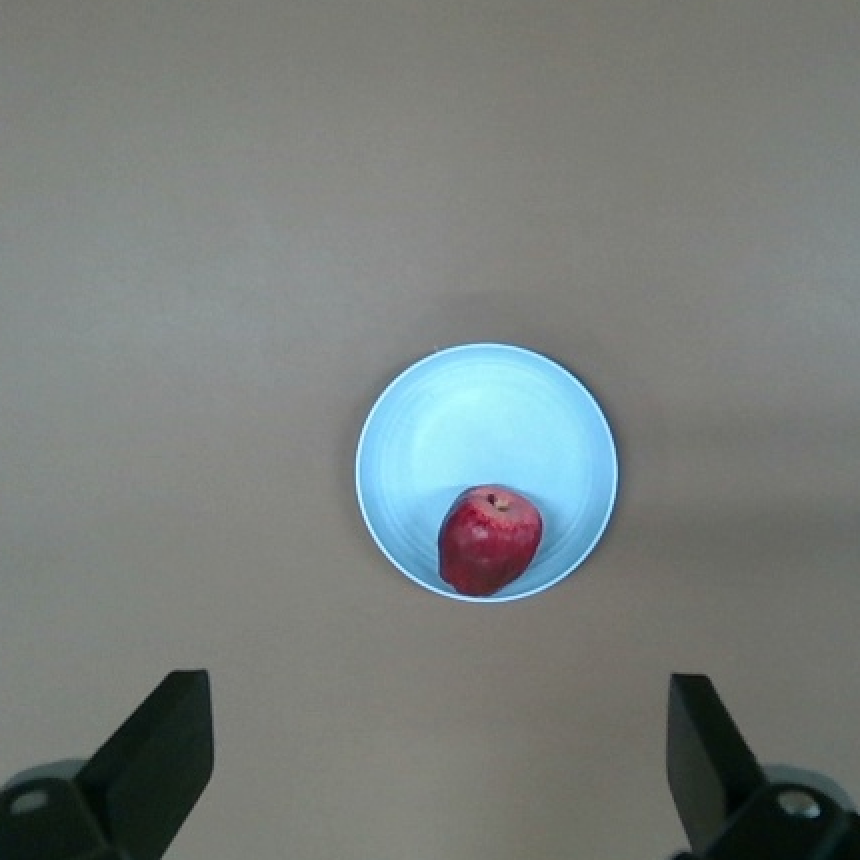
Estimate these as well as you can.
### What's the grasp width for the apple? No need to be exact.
7 centimetres.

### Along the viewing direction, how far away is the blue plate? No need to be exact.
61 centimetres.

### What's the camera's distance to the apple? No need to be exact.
56 centimetres.

